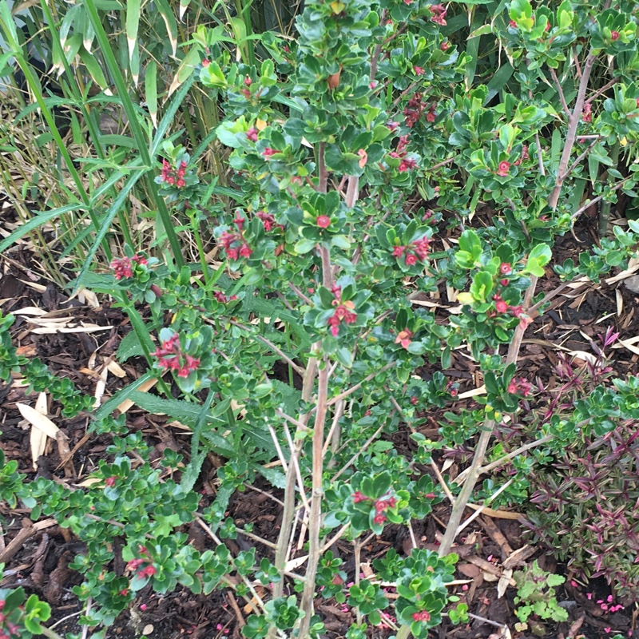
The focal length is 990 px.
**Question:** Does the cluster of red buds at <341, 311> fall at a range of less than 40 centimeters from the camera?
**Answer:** no

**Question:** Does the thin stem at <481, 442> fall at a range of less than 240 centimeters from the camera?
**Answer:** yes

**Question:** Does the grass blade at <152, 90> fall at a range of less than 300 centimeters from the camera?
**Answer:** yes

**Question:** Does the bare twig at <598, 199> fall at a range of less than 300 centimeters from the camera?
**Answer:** yes

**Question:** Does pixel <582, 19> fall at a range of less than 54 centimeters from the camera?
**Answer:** no

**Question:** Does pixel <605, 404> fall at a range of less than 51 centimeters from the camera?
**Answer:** no

